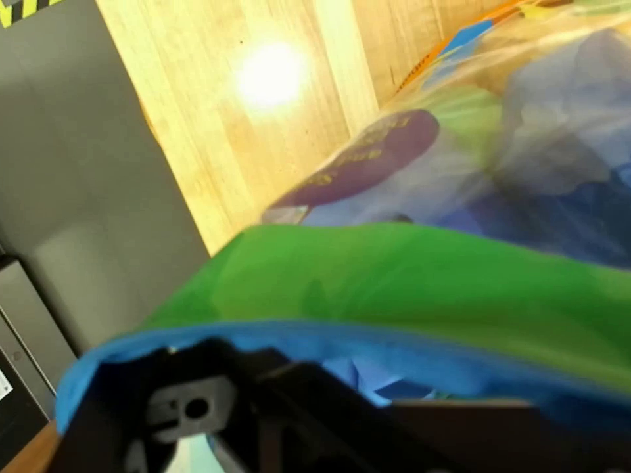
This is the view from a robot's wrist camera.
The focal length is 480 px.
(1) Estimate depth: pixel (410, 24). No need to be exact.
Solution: Around 0.3 metres
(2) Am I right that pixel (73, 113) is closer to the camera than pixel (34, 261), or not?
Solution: Yes
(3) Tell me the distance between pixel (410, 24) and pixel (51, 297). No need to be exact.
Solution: Around 2.5 metres
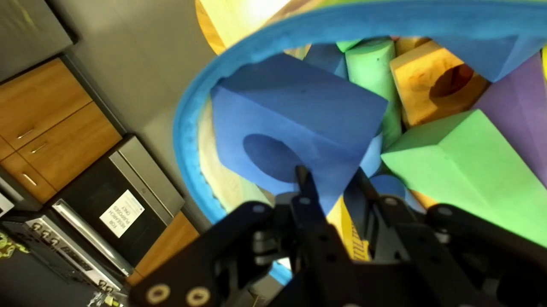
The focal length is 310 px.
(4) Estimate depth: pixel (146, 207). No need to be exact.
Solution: Around 2.5 metres
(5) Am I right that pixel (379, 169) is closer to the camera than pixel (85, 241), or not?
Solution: Yes
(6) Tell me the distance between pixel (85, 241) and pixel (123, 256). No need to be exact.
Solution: Around 0.3 metres
